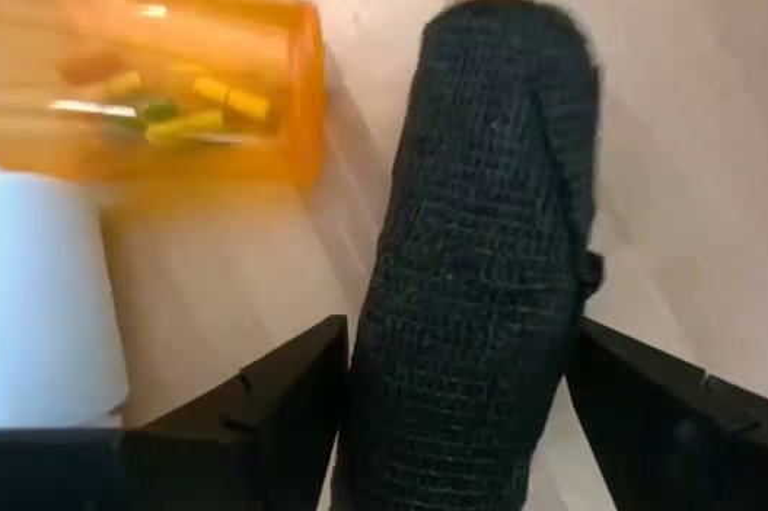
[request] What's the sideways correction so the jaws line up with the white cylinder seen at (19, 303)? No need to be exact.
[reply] 0.08 m left.
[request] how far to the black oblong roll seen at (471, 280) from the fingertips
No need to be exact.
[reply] 0.03 m.
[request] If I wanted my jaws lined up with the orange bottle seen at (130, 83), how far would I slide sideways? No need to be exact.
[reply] 0.07 m left.
